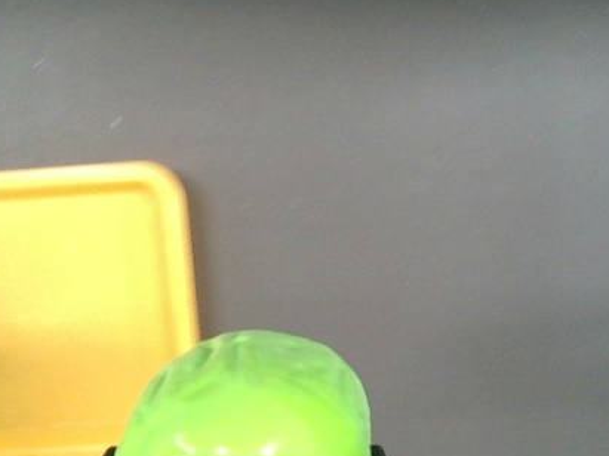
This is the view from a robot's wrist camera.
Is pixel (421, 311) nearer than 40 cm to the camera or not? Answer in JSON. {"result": false}
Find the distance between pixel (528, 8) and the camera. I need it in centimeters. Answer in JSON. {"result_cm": 51.5}
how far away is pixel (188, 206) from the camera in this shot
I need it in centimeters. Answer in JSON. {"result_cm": 50.9}
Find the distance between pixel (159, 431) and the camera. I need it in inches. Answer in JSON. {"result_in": 4.6}
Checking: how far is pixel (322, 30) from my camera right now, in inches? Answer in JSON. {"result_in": 19.9}
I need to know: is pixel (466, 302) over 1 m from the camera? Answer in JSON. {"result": false}
